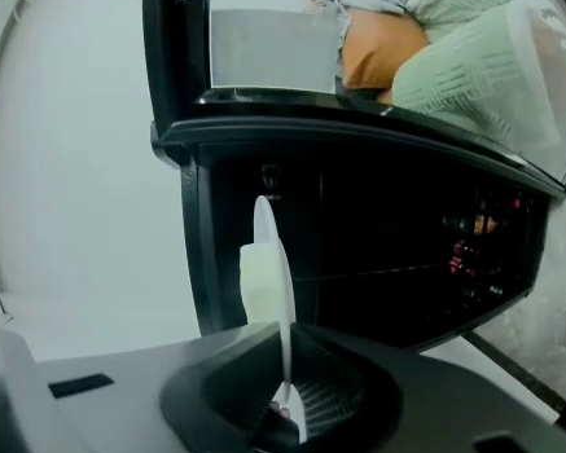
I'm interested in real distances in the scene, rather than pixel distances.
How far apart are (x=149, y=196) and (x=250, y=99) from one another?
0.669 metres

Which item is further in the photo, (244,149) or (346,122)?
(244,149)

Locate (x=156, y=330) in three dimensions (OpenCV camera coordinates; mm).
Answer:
(-563, 452, 720)

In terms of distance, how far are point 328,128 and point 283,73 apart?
0.214ft

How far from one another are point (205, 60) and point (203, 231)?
0.554 feet

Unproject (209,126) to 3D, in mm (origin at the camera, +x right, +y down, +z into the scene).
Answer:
(-61, -82, 146)

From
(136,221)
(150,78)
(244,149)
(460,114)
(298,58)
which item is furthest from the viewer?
(136,221)

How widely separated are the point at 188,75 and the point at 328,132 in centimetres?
12.9

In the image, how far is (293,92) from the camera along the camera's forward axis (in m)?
0.160

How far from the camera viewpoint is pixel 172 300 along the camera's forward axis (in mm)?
710

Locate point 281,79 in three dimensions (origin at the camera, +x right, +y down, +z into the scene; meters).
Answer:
(-0.003, -0.134, 0.155)

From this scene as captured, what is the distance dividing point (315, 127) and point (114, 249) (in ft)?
2.871

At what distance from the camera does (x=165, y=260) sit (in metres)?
0.683

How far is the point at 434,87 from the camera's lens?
1.046ft

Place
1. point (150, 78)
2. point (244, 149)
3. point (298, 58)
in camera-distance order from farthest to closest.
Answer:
point (244, 149) > point (298, 58) > point (150, 78)

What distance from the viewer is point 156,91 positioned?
120 millimetres

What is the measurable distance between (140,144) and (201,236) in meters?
0.652

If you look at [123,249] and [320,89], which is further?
[123,249]

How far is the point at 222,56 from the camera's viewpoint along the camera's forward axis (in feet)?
0.410

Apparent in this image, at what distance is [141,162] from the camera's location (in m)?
0.615

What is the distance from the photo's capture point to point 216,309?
0.772 feet

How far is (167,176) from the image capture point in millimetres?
636

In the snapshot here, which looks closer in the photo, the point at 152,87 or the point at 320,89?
the point at 152,87
